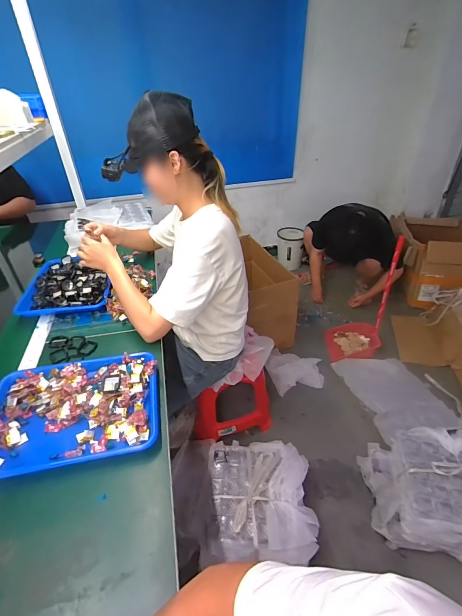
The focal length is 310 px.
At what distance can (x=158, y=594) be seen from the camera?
41.9cm

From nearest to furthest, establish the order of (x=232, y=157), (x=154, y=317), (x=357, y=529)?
(x=154, y=317)
(x=357, y=529)
(x=232, y=157)

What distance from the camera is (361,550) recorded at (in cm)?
104.6

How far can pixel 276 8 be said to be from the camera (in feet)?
5.530

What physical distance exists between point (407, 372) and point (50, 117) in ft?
6.393

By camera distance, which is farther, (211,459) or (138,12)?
(138,12)

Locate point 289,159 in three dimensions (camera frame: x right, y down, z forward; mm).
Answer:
(393, -995, 2076)

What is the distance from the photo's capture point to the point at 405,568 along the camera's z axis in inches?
40.17

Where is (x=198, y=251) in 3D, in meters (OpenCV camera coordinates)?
(-0.085, -0.149, 0.813)

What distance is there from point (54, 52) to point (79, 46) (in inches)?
5.50

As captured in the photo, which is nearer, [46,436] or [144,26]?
[46,436]

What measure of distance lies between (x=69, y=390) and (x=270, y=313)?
1145 mm

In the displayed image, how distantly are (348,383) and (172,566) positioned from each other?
126.4 centimetres

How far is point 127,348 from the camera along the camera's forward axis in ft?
2.627

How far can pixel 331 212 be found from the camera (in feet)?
6.012

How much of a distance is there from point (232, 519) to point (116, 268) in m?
0.785

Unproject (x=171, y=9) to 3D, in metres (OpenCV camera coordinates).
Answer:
(-0.335, -1.682, 1.752)

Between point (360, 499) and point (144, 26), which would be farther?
point (144, 26)

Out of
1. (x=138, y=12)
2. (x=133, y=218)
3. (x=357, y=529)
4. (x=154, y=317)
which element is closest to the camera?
(x=154, y=317)

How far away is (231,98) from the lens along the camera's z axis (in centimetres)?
205.2

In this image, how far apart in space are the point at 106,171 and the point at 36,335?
18.32 inches

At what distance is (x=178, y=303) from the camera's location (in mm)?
771

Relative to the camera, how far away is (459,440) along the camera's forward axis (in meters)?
1.070
